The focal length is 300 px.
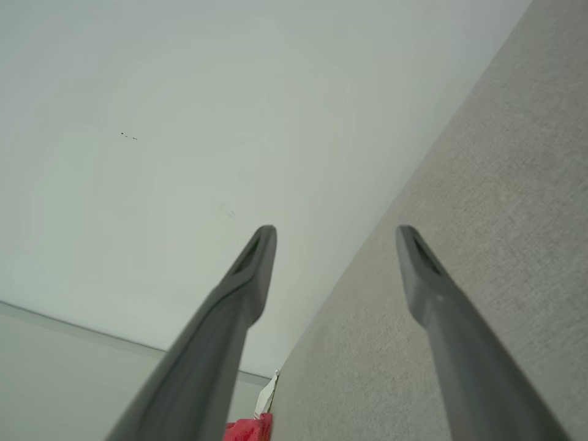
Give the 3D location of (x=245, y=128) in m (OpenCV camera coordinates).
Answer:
(-0.098, -0.189, 0.629)

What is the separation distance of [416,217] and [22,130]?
2.878ft

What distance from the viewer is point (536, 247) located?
17.9cm

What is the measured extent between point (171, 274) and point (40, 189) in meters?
0.38

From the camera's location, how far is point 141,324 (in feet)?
3.51

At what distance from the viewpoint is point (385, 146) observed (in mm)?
593

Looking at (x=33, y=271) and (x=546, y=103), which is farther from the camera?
(x=33, y=271)

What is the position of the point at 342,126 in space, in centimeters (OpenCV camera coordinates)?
(9.6, -18.8, 58.8)

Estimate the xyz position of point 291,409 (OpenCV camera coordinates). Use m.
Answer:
(-0.004, 0.327, 0.518)

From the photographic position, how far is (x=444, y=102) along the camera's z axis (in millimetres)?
528

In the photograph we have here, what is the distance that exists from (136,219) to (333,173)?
0.53 m

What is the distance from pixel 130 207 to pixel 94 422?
27.27 inches

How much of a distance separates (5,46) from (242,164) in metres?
0.52

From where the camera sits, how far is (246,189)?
2.321 ft

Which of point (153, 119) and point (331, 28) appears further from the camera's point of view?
point (153, 119)

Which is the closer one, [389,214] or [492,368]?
[492,368]

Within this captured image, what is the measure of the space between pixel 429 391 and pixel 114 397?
112.5 centimetres

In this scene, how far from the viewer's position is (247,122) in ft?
2.04

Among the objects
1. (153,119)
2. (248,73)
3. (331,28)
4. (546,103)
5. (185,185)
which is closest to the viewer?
(546,103)

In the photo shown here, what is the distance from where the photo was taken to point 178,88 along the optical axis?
2.001ft

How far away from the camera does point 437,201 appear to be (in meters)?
0.32

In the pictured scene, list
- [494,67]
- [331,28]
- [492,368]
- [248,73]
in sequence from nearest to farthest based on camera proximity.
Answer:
[492,368] → [494,67] → [331,28] → [248,73]

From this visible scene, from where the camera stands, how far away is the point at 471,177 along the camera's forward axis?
0.27 m
